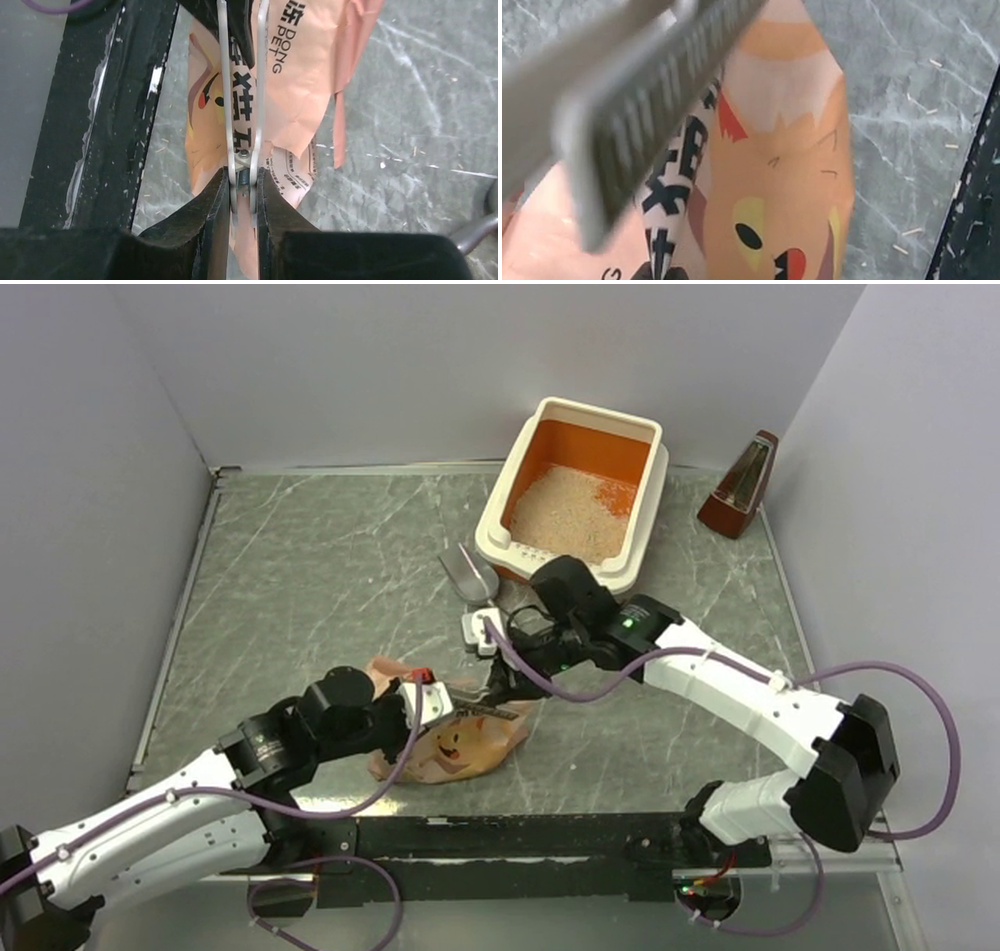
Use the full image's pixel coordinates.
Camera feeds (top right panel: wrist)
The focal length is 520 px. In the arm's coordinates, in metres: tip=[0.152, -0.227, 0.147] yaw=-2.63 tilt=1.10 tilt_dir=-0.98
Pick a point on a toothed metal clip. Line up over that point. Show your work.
Toothed metal clip: at (649, 69)
Spot straight below the gripper: (665, 275)
Gap right in the image ≈ 0.014 m (measured parallel to the ground, though from here the point appears left of the landing spot)
Gap up in the image ≈ 0.023 m
Image right, in the arm's axes = (cos(yaw), sin(yaw)) = (cos(-2.63), sin(-2.63)) = (-0.872, -0.490)
Image up, in the arm's axes = (-sin(yaw), cos(yaw)) = (0.490, -0.872)
Move = gap right × image right + gap up × image up = 0.014 × (-0.872, -0.490) + 0.023 × (0.490, -0.872) = (-0.001, -0.027) m
Goal = tip + move = (0.152, -0.227) + (-0.001, -0.027) = (0.151, -0.254) m
Length of the move = √((-0.001)² + (-0.027)²) = 0.027 m
Lined up before the move (within 0.02 m)? 0.027 ≥ 0.02, so no
